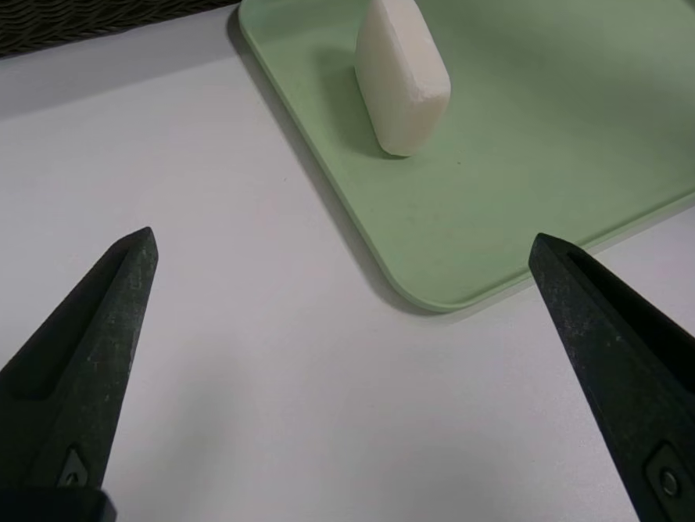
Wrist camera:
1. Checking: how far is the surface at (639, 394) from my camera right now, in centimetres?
~8.7 cm
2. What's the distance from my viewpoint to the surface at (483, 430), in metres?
~0.259 m
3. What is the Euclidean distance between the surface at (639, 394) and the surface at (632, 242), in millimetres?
~277 mm
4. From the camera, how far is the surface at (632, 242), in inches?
~13.0 in
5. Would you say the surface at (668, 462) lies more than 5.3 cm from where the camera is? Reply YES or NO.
YES
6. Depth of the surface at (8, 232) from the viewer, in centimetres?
~25.7 cm
